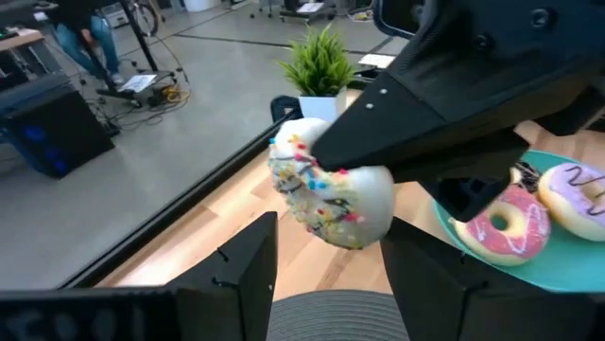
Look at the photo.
Which item is farther from the fingertips of the robot's gripper, the white-iced donut at pixel (330, 194) or the pink donut at pixel (508, 223)? Format: JSON

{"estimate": "pink donut"}

which direction does the teal-green plate at pixel (567, 270) need to be dragged to reach the white-iced donut at pixel (330, 194), right or left? Format: JSON

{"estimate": "left"}

Horizontal direction for moving the lilac donut at pixel (579, 197) to the white-iced donut at pixel (330, 194)? (left/right)
Format: JSON

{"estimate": "left"}

Using the lilac donut at pixel (579, 197) as the baseline, is the white-iced donut at pixel (330, 194) farther from the camera or closer to it? Format: JSON

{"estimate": "closer"}

To get to the teal-green plate at pixel (567, 270), what vertical direction in the photo does the lilac donut at pixel (579, 197) need to move in? Format: JSON

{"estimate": "down"}

Answer farther or closer: relative to the camera, which way must the teal-green plate at pixel (567, 270) move to reach the white-iced donut at pixel (330, 194)? Format: JSON

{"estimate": "closer"}

